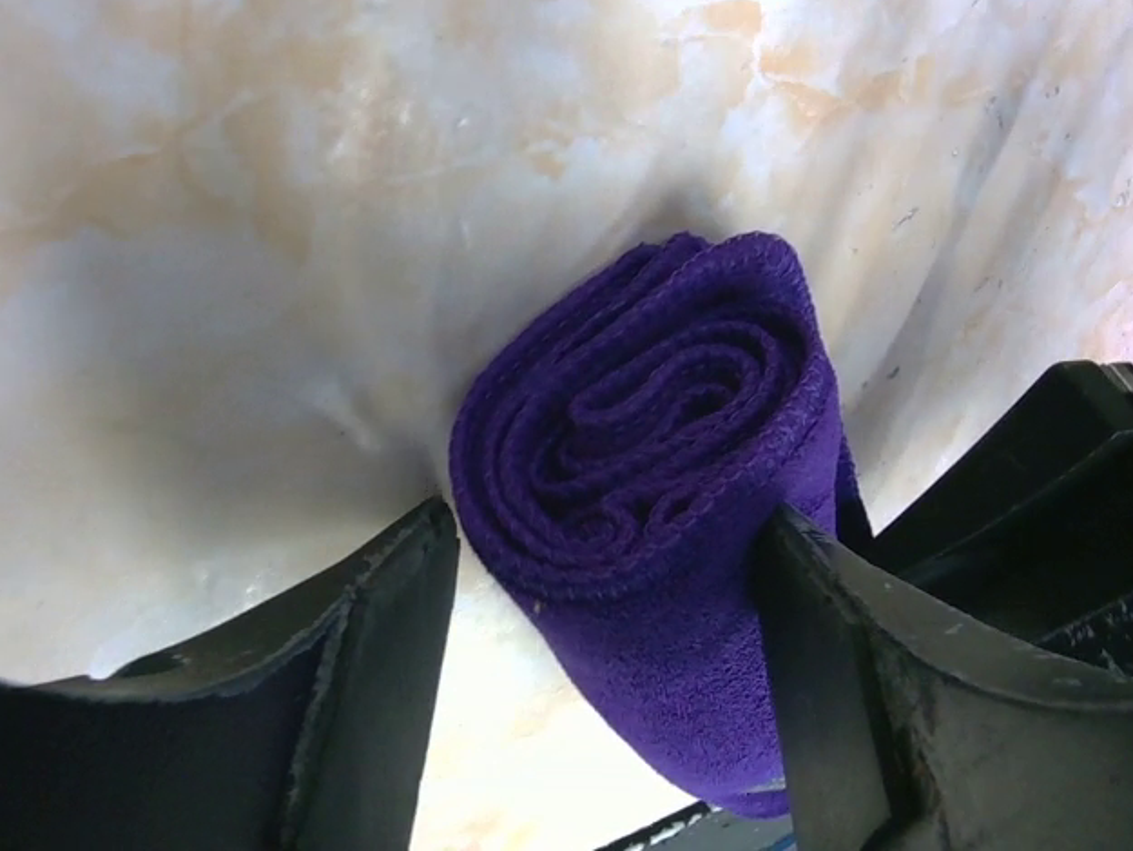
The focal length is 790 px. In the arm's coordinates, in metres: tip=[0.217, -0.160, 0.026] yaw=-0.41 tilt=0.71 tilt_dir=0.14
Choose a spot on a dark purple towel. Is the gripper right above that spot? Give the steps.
Dark purple towel: pixel (648, 423)
Going straight down, the gripper lands at: (600, 517)
Gap right in the image ≈ 0.006 m
Gap up in the image ≈ 0.020 m
Image right, in the arm's axes = (cos(yaw), sin(yaw)) = (cos(-0.41), sin(-0.41)) = (0.917, -0.399)
Image up, in the arm's axes = (-sin(yaw), cos(yaw)) = (0.399, 0.917)
Move = gap right × image right + gap up × image up = 0.006 × (0.917, -0.399) + 0.020 × (0.399, 0.917) = (0.013, 0.016) m
Goal = tip + move = (0.217, -0.160) + (0.013, 0.016) = (0.230, -0.144) m
Length of the move = √(0.013² + 0.016²) = 0.021 m
Lined up (within 0.02 m)? 0.021 ≥ 0.02, so no
